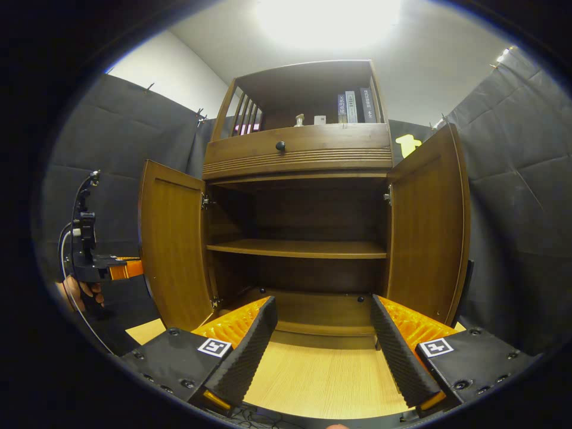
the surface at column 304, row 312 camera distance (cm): 62.3
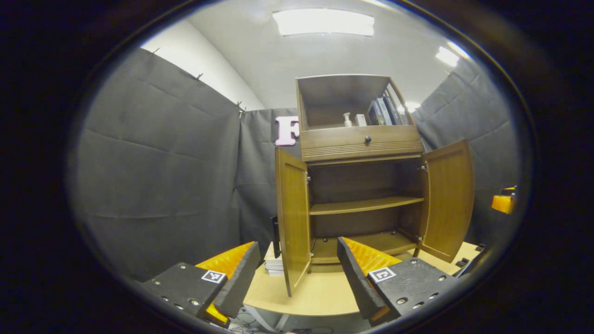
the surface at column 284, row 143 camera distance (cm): 139.1
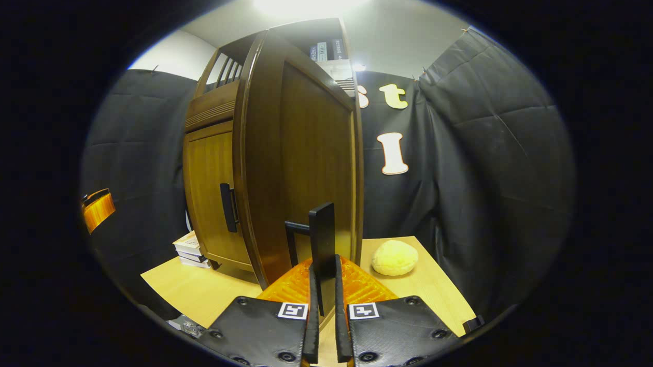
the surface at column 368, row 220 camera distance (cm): 113.1
